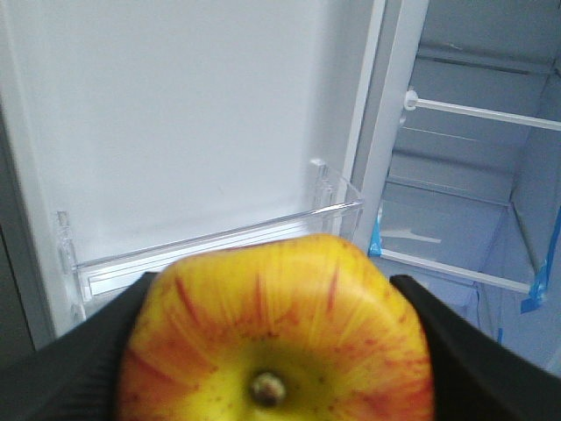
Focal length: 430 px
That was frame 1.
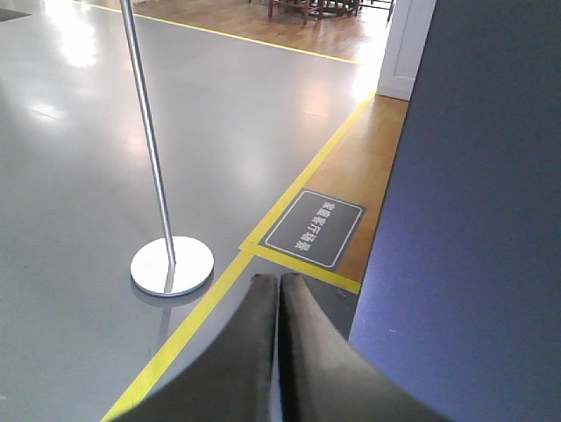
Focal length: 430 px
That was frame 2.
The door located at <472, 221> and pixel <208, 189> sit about 153.1 centimetres from each other.
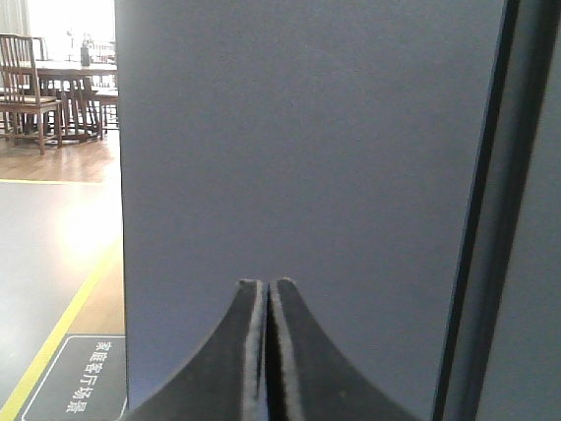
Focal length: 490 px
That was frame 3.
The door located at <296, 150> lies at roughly 49.3 centimetres from the camera.
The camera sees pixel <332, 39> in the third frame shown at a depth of 45.9 centimetres.
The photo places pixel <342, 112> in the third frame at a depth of 48.3 centimetres.
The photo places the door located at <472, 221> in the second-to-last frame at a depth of 51.8 centimetres.
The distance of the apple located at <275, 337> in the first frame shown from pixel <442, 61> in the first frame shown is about 104.0 centimetres.
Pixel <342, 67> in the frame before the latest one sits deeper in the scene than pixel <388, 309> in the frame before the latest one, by 286.7 centimetres.
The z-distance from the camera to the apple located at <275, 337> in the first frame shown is 8.4 centimetres.
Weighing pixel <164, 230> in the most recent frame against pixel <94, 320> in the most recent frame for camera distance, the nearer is pixel <164, 230> in the most recent frame.
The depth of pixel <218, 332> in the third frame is 9.1 centimetres.
